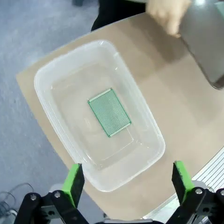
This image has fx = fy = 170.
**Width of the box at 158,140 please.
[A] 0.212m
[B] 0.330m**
A

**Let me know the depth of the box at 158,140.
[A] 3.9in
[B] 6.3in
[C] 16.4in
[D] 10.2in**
C

